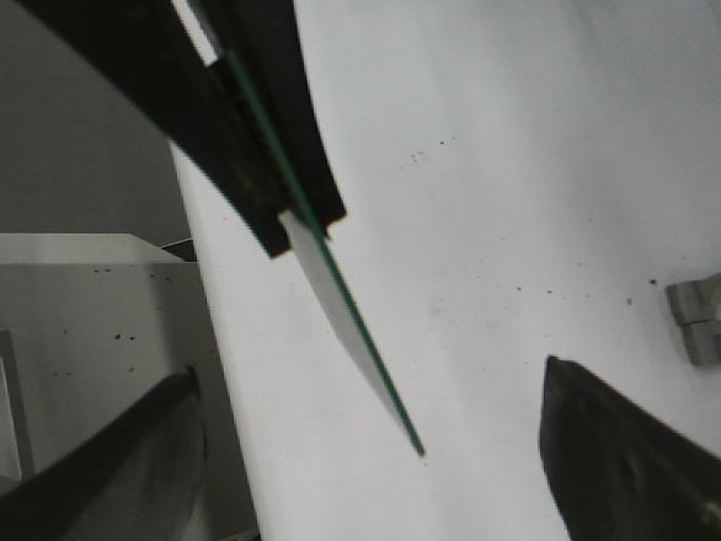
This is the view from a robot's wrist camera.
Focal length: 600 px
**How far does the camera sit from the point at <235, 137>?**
100 mm

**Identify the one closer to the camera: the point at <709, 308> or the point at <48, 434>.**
the point at <709, 308>

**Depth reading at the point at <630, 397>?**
284 mm

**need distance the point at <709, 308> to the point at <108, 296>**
617 mm

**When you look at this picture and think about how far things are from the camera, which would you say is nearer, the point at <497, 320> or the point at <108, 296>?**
the point at <497, 320>

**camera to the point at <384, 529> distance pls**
282 mm

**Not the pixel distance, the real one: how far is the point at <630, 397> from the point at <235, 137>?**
247 mm

